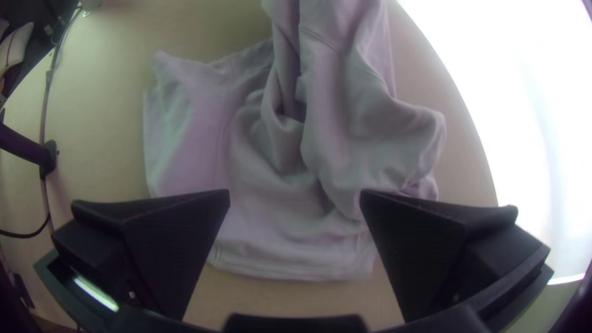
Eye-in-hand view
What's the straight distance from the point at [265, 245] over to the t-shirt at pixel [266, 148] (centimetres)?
9.9
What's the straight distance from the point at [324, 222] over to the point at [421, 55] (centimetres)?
36.5
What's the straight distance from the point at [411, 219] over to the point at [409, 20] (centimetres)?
50.1
